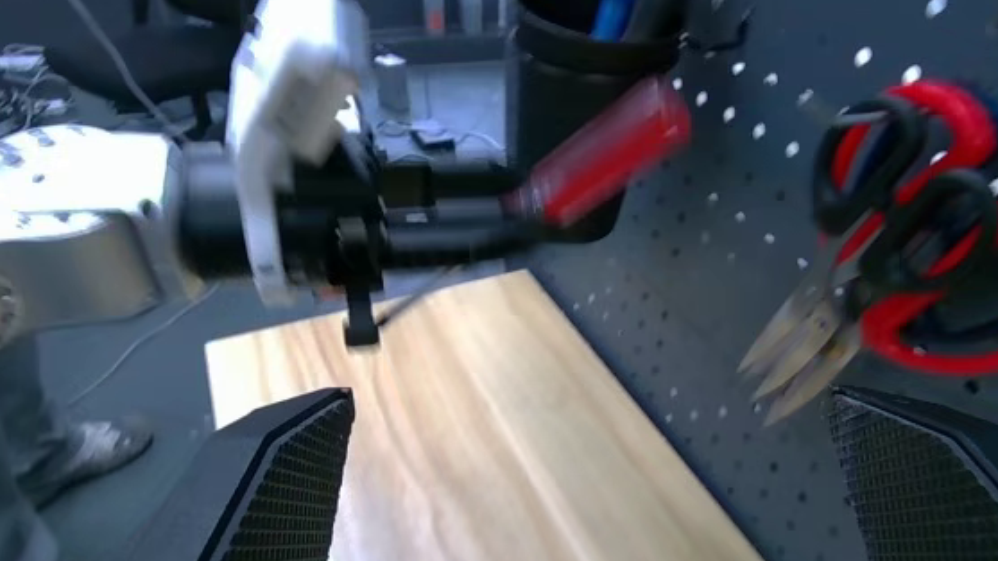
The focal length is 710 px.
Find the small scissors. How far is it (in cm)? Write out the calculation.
Location: (862, 291)
Opposite edges: (868, 103), (929, 372)
Apparent size = sqrt((929 - 868)^2 + (372 - 103)^2) = 276 px
Physical size: about 9.1 cm
Distance from the camera = focal length * physical size / apparent size = 710 * 9.1 / 276 = 23.4 cm
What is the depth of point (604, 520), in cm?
44.1
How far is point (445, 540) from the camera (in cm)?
43.0
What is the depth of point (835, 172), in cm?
25.1
